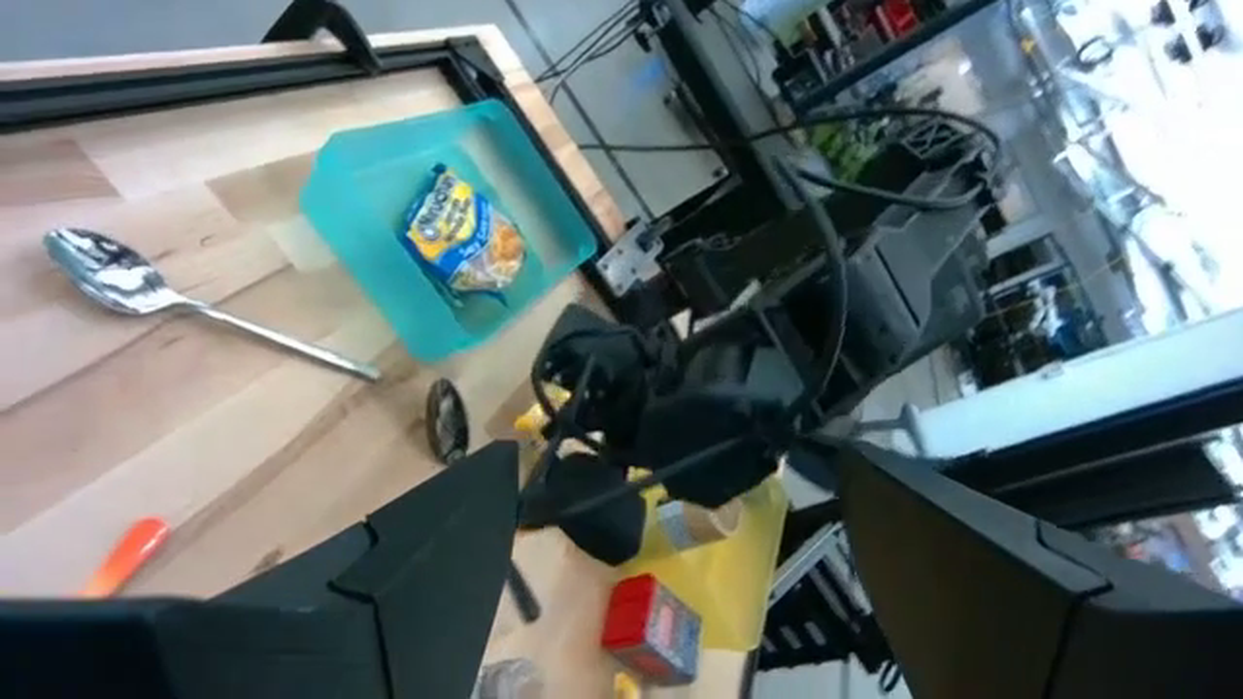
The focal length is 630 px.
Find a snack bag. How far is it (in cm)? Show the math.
Location: (463, 241)
Edges: (416, 200), (511, 283)
Apparent span = sqrt((511 - 416)**2 + (283 - 200)**2) = 126 px
True span ~ 11.0 cm
Depth = focal length * true span / apparent span = 630 * 11.0 / 126 = 55.0 cm
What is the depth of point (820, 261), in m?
0.335
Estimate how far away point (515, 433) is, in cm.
56.5
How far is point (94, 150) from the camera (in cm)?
38.1
